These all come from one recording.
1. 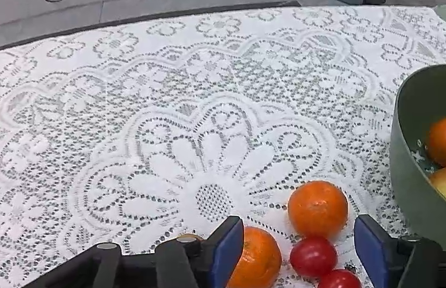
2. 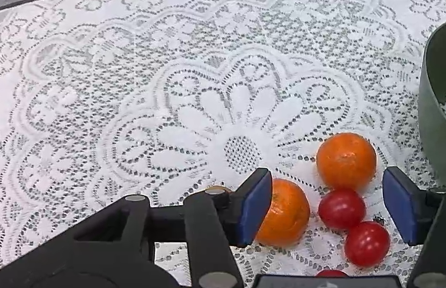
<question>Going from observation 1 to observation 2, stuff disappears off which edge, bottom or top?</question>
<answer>Top.</answer>
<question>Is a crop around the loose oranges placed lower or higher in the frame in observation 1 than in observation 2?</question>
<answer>Lower.</answer>
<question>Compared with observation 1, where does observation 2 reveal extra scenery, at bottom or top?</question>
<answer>Bottom.</answer>
